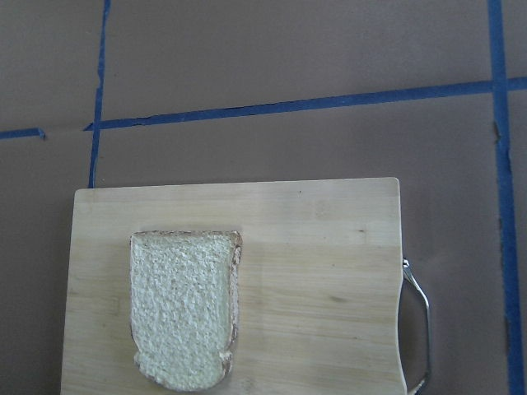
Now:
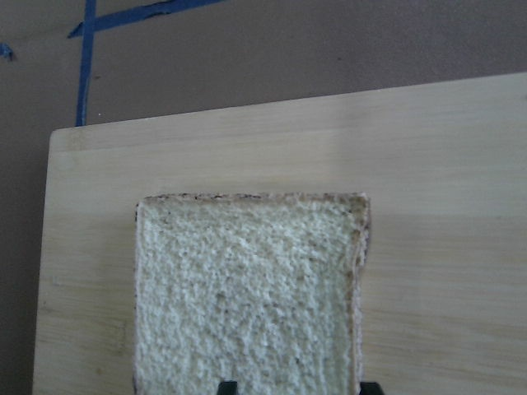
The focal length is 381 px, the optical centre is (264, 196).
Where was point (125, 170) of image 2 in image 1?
[120, 215]
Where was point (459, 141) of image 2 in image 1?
[275, 209]
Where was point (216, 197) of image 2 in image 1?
[170, 232]
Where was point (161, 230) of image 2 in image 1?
[143, 249]
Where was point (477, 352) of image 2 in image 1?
[278, 302]
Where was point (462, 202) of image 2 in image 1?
[275, 237]
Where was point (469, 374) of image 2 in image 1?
[275, 312]
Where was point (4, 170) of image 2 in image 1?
[40, 210]
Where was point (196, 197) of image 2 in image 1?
[160, 232]
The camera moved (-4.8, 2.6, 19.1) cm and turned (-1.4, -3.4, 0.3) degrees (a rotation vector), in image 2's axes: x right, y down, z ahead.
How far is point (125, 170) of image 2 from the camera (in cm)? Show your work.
Same point in image 1: (120, 215)
Lens distortion: small
Corrected for the turn = (120, 215) rotated by (1.4, 3.4, -0.3) degrees = (145, 206)
Parallax in y = 206 - 170 = 36 px
Pixels from centre = 206 - 196 = 10 px
Depth = (focal length * move down - pixels from centre * move ahead) / parallax = (381 * 2.6 - 10 * 19.1) / 36 = (990.6 - 191) / 36 = 799.6 / 36 = 22.2 cm
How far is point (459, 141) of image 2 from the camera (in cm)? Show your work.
Same point in image 1: (275, 209)
Lens distortion: small
Corrected for the turn = (275, 209) rotated by (1.4, 3.4, -0.3) degrees = (298, 200)
Parallax in x = 298 - 459 = -161 px
Pixels from centre = 298 - 264 = 34 px
Depth = (focal length * move right - pixels from centre * move ahead) / parallax = (381 * (-4.8) - 34 * 19.1) / (-161) = (-1828.8 - 649.4) / (-161) = -2478.2 / (-161) = 15.4 cm
